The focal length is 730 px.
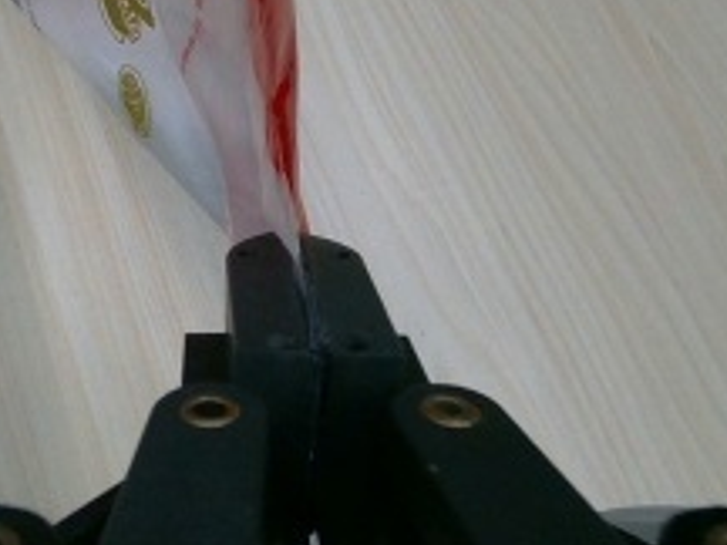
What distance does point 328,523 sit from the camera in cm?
8.5

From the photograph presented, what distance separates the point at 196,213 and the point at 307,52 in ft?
0.32

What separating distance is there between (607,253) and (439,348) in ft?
0.32

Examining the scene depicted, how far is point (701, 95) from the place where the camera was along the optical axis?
1.314 feet

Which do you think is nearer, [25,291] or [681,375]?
[25,291]

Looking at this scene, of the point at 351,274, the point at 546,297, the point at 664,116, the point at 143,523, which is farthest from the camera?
the point at 664,116

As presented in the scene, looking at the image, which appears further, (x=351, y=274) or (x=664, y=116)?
(x=664, y=116)

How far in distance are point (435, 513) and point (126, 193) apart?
243mm

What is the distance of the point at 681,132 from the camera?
1.274ft

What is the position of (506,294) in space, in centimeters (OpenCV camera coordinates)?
(5.8, 0.9, 32.7)

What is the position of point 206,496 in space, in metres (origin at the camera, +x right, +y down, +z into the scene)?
(-0.013, 0.019, 0.060)

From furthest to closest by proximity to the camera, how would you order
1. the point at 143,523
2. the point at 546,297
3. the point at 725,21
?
the point at 725,21
the point at 546,297
the point at 143,523

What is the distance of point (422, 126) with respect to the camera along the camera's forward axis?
338 mm

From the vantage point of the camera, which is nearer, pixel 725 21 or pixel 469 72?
pixel 469 72

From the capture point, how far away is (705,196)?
0.38 meters

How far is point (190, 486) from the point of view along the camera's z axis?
0.199 ft

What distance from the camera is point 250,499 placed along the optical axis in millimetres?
60

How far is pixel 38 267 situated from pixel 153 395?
0.07m

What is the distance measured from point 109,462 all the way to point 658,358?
0.23 metres

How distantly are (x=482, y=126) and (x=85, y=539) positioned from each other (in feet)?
1.02

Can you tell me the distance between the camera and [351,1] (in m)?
0.35

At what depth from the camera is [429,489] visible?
6.7cm

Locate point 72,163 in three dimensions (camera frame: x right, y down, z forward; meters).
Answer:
(-0.116, -0.044, 0.277)
